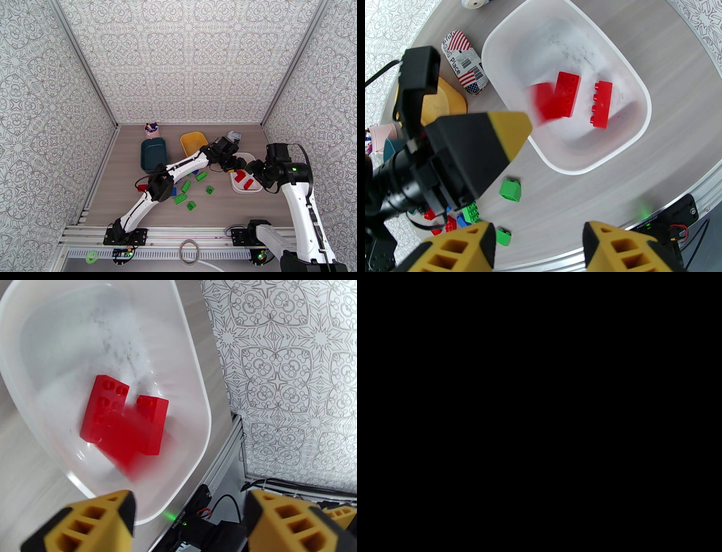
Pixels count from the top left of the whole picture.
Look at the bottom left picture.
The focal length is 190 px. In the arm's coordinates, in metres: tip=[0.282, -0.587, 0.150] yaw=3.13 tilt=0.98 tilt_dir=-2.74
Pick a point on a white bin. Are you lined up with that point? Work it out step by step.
White bin: pixel (66, 325)
Spot straight below the gripper: (82, 451)
Offset right in the image ≈ -0.016 m
Offset up in the image ≈ 0.121 m
Image right, in the arm's axes = (cos(yaw), sin(yaw)) = (cos(3.13), sin(3.13)) = (-1.000, 0.012)
Image up, in the arm's axes = (-sin(yaw), cos(yaw)) = (-0.012, -1.000)
Move = offset right × image right + offset up × image up = -0.016 × (-1.000, 0.012) + 0.121 × (-0.012, -1.000) = (0.015, -0.121) m
Target = tip + move = (0.282, -0.587) + (0.015, -0.121) = (0.297, -0.708) m
Length of the move = √(0.015² + (-0.121)²) = 0.122 m
Lined up (within 0.02 m)? 0.122 ≥ 0.02, so no
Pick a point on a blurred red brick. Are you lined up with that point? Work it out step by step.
Blurred red brick: pixel (138, 443)
Spot straight below the gripper: (82, 451)
Offset right in the image ≈ 0.060 m
Offset up in the image ≈ 0.000 m
Image right, in the arm's axes = (cos(yaw), sin(yaw)) = (cos(3.13), sin(3.13)) = (-1.000, 0.012)
Image up, in the arm's axes = (-sin(yaw), cos(yaw)) = (-0.012, -1.000)
Move = offset right × image right + offset up × image up = 0.060 × (-1.000, 0.012) + 0.000 × (-0.012, -1.000) = (-0.060, 0.001) m
Target = tip + move = (0.282, -0.587) + (-0.060, 0.001) = (0.222, -0.586) m
Length of the move = √((-0.060)² + 0.001²) = 0.060 m
Lined up (within 0.02 m)? 0.060 ≥ 0.02, so no
